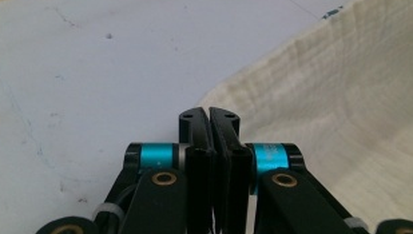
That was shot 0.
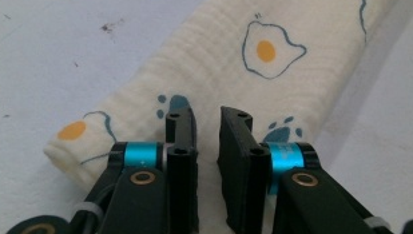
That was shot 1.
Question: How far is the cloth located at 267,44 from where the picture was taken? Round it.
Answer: The depth is 6 in.

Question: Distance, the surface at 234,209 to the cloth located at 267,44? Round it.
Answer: My estimate is 3 in.

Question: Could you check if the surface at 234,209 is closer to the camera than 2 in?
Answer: no

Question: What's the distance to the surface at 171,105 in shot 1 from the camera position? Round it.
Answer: Close to 4 in.

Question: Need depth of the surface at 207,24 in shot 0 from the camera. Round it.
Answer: Estimated at 11 in.

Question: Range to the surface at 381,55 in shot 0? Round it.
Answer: The depth is 9 in.

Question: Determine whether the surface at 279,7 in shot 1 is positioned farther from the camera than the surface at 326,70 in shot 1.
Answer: yes

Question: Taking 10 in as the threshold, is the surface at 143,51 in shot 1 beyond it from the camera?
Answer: no

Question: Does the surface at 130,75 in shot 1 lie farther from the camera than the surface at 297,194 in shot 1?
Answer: yes

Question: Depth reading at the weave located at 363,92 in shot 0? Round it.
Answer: I'd estimate 9 in.

